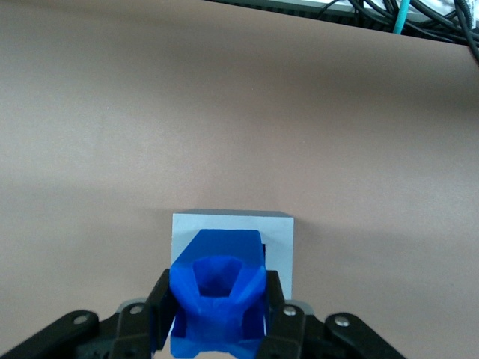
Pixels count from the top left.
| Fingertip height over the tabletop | 14 centimetres |
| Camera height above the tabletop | 29 centimetres |
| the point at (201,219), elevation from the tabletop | 8 centimetres |
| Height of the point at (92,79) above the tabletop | 0 centimetres |
